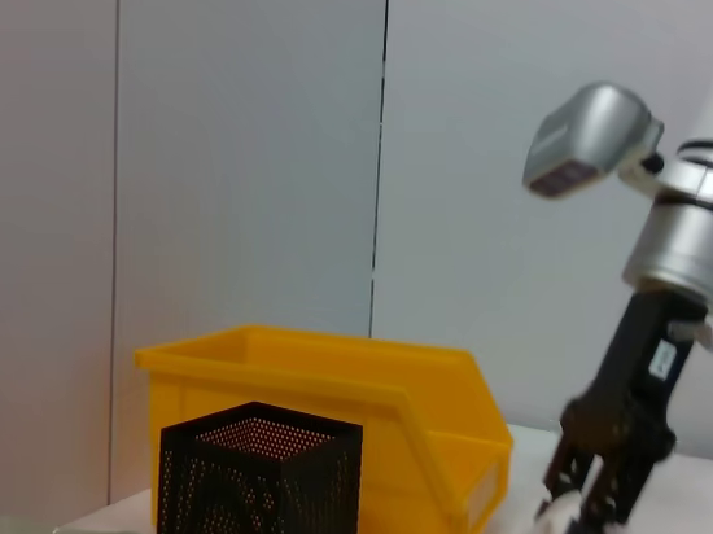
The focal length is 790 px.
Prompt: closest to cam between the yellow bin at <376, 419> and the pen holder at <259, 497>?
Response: pen holder

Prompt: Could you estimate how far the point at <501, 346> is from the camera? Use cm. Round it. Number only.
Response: 85

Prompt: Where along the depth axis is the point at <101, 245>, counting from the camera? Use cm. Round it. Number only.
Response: 54

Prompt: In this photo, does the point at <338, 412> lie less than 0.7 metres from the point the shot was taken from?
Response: yes

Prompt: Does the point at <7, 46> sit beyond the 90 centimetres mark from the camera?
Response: no

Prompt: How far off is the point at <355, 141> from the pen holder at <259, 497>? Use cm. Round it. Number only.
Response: 56

